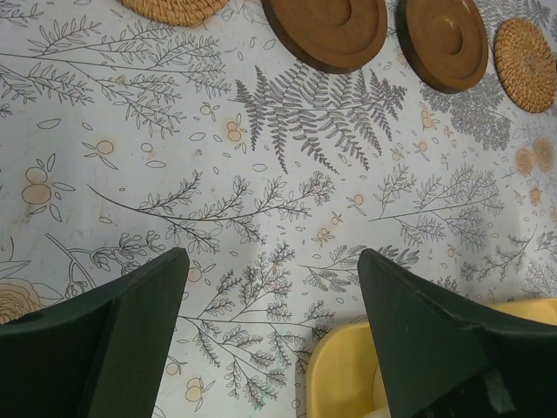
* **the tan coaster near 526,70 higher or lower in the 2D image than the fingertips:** higher
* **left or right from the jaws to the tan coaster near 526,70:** right
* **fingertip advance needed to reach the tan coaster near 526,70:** 27.3cm
